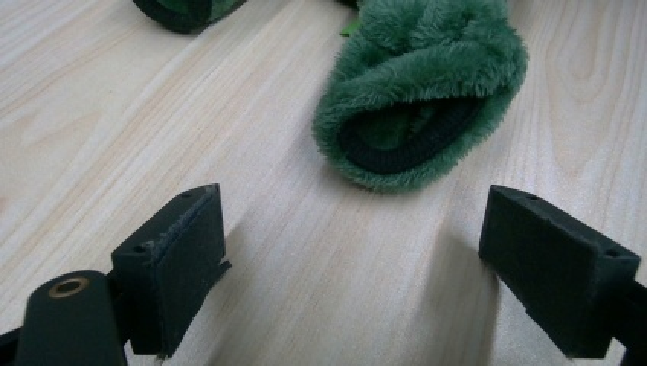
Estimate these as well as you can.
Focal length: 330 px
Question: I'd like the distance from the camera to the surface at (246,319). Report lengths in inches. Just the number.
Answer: 3.7

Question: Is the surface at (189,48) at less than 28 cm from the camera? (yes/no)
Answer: yes

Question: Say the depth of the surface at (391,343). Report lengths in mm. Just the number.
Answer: 91

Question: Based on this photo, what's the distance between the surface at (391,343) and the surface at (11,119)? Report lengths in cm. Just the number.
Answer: 16.0

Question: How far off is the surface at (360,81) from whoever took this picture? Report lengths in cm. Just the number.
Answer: 9.8

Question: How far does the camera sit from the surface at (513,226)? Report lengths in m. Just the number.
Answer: 0.079

